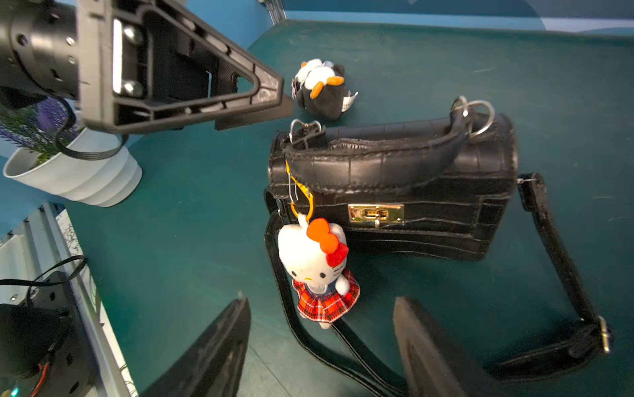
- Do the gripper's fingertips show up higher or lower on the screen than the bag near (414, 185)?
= lower
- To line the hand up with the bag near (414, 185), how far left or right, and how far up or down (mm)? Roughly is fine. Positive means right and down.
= 49, -39
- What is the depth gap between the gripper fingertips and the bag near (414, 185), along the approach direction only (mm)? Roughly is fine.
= 40
